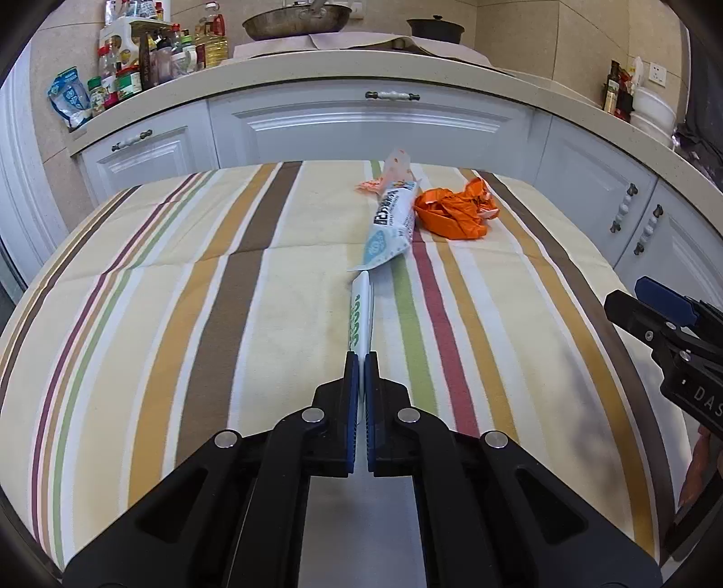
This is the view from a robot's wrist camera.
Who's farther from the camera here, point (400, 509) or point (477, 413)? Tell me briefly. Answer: Looks like point (477, 413).
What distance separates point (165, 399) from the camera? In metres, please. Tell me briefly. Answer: Estimated at 0.123 metres.
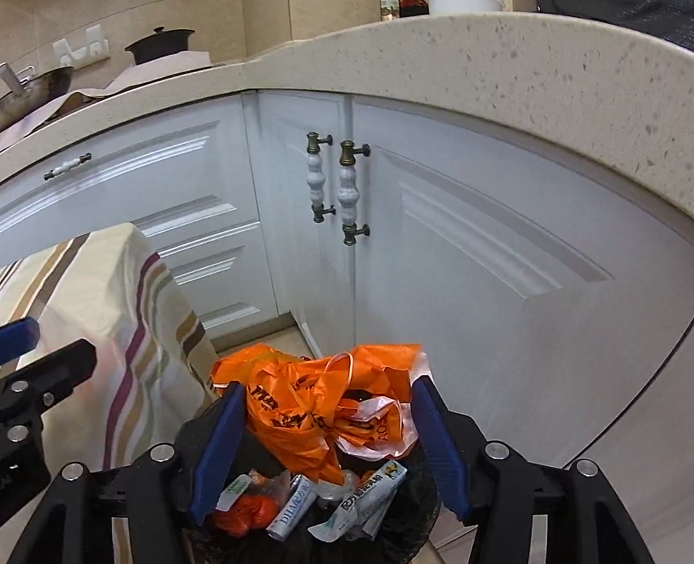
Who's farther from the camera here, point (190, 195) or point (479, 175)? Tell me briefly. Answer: Looks like point (190, 195).
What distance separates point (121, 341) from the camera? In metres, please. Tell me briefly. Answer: Estimated at 0.221 metres.
